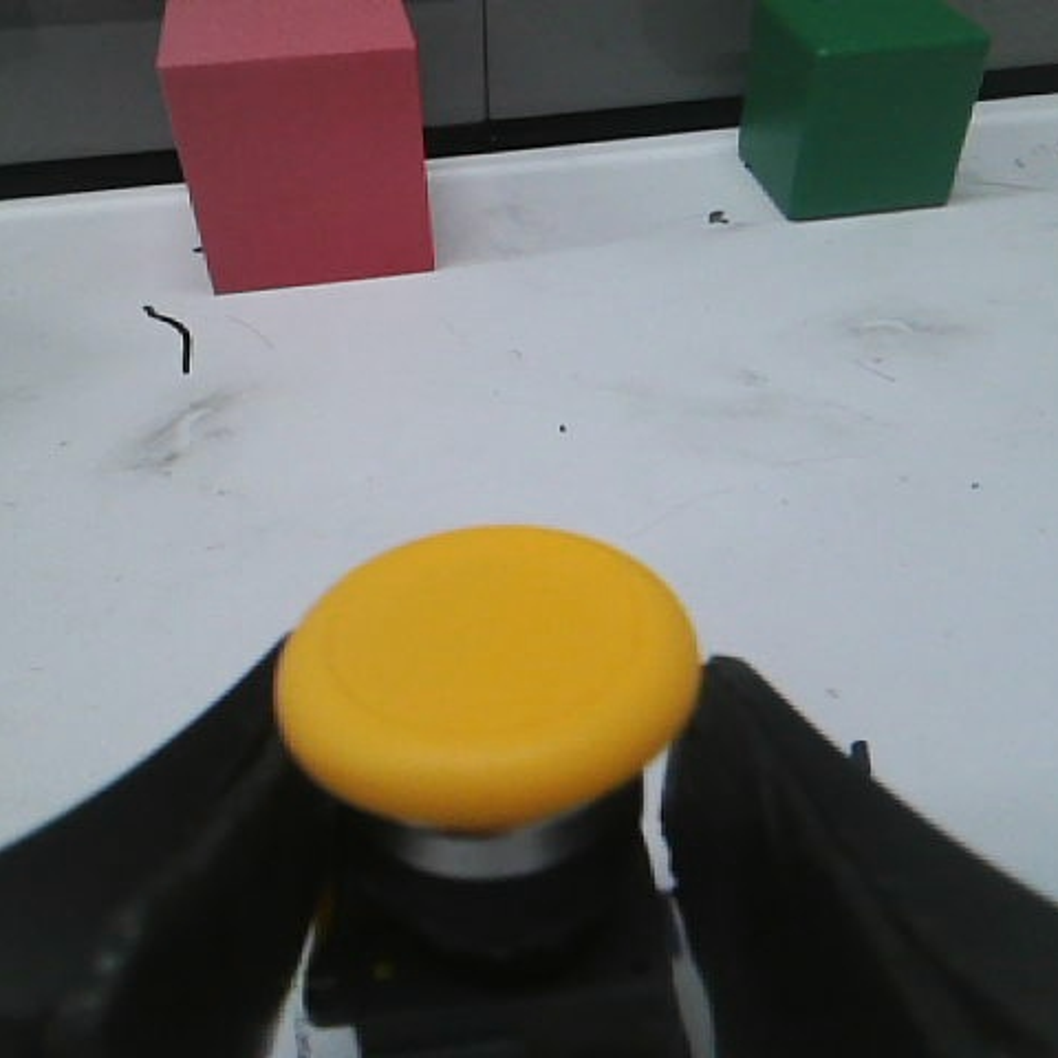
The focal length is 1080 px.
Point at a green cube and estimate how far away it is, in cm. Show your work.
Location: (865, 87)
Endpoints: (743, 110), (970, 110)
Span in pixels = 970 − 743 = 227 px
Actual span ≈ 6.3 cm
Distance from the camera = focal length × actual span ÷ span in pixels = 1080 × 6.3 ÷ 227 = 30.0 cm
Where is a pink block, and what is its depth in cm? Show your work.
Location: (292, 98)
Endpoints: (180, 148), (421, 127)
Span in pixels = √((421 − 180)² + (148 − 127)²) = 242 px
Actual span ≈ 5.8 cm
Distance from the camera = focal length × actual span ÷ span in pixels = 1080 × 5.8 ÷ 242 = 25.9 cm
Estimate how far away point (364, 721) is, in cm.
9.0
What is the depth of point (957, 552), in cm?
21.2
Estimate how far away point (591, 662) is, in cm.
9.5
